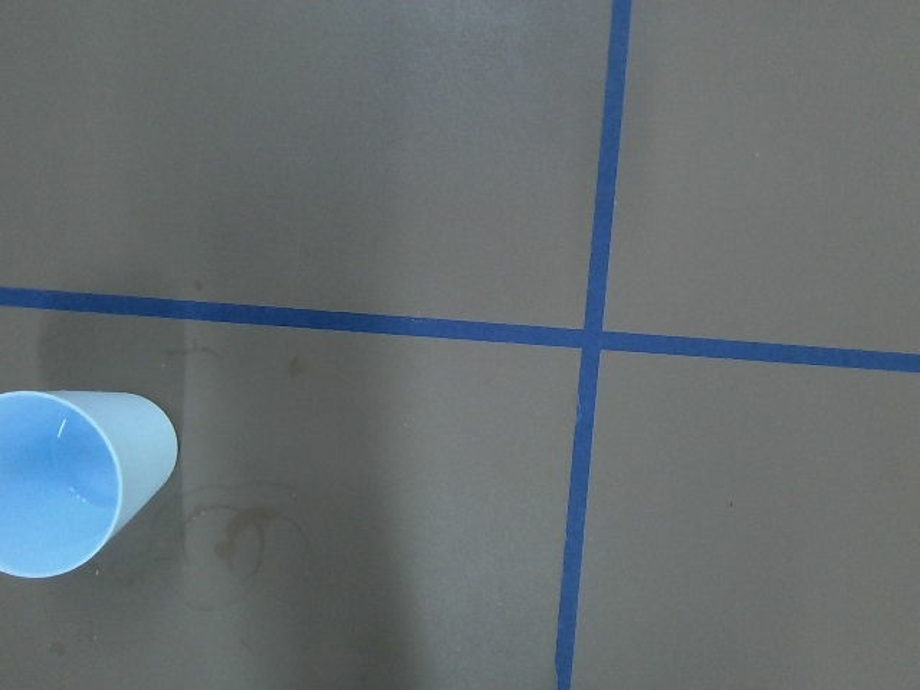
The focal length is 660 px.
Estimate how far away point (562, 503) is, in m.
0.357
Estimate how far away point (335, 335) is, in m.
0.348
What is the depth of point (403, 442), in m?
0.352
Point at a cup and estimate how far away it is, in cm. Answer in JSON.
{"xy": [88, 456], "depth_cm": 34.5}
